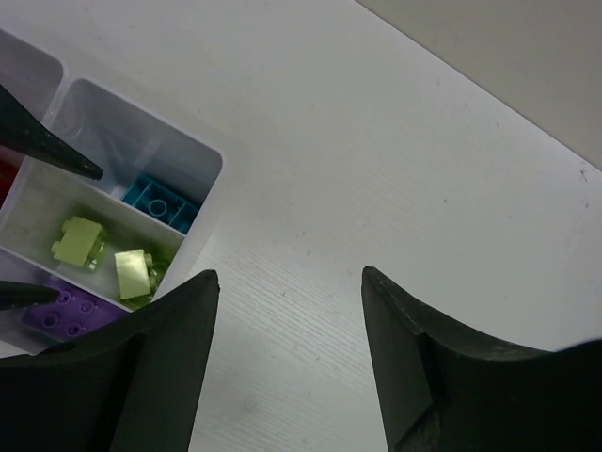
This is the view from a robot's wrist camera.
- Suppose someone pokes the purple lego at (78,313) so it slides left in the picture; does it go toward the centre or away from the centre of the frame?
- Away from the centre.
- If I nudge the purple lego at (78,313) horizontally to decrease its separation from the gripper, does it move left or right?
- Right.
